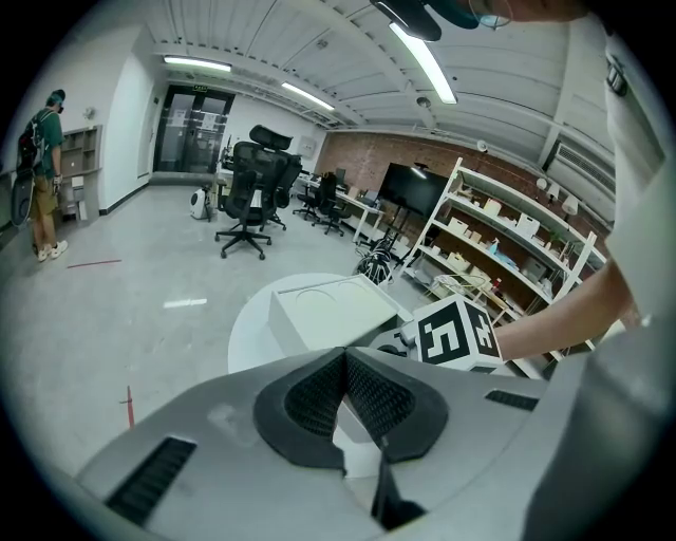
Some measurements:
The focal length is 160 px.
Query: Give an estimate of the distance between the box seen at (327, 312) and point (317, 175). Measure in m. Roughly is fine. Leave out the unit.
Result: 4.9
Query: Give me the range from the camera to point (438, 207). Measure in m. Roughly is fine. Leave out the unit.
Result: 1.9
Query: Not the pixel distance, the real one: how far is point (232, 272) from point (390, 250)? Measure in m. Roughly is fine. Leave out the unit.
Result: 2.7
